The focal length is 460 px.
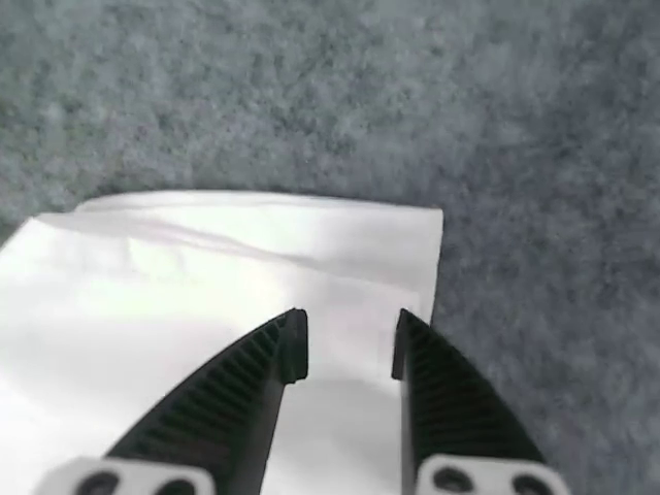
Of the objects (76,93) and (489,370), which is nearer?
(76,93)

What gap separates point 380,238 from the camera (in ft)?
0.461

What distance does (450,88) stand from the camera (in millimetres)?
131

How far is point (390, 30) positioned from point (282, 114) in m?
0.037

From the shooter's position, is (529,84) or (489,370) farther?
(489,370)

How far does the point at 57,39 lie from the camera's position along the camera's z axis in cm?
12.2

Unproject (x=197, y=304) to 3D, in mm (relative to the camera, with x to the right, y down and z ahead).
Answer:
(-42, 17, 139)

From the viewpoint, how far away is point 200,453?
0.262 ft

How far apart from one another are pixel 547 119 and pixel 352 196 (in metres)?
0.060

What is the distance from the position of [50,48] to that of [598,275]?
17.1 cm

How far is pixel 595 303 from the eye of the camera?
14.9 centimetres

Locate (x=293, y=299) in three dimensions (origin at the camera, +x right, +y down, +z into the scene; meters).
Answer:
(-0.014, 0.015, 0.139)

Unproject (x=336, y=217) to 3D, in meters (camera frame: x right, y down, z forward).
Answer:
(-0.001, -0.009, 0.137)

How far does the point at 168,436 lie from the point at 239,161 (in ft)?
0.251

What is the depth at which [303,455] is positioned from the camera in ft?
0.516

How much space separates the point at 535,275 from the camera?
0.146 metres

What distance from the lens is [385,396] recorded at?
0.154 metres

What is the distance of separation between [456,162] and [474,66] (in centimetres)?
2.6

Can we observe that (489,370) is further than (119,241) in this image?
Yes

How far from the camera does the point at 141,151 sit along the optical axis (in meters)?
0.131

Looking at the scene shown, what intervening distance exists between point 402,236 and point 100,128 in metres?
0.091
